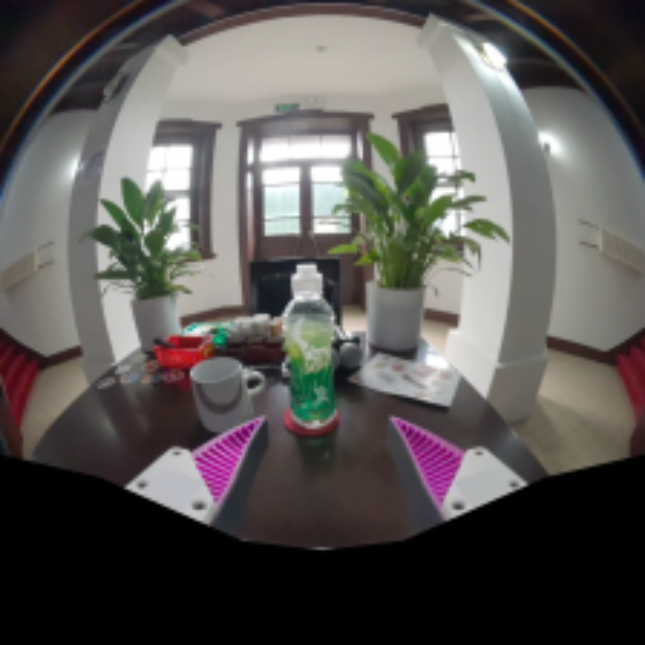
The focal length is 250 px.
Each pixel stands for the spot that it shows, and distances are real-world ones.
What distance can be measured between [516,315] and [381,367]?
85.9cm

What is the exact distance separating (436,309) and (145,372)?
3.52 metres

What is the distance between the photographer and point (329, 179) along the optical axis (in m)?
3.41

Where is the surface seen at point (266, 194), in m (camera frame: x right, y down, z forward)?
(-0.889, -1.949, 3.454)

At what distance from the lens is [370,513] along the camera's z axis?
0.20m

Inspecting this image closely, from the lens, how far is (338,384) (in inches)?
17.96

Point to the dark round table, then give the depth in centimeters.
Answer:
[318,476], 25.2 centimeters

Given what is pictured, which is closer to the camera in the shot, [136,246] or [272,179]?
[136,246]

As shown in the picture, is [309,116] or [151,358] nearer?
[151,358]

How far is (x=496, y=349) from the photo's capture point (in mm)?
983

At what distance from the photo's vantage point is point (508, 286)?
2.869 feet

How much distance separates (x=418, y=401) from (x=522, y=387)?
1.10 meters

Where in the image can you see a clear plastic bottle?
(309, 352)

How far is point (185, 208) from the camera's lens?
9.866ft

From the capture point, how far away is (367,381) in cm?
46.0

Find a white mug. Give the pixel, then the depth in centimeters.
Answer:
(223, 387), 30.4 centimeters

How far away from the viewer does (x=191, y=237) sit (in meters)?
3.15

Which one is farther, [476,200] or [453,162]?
[453,162]

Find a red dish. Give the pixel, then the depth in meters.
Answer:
(179,355), 0.492 meters

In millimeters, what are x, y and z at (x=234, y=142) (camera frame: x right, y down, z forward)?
(-1353, -2700, 2895)

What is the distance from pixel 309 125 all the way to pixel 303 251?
2.08 meters
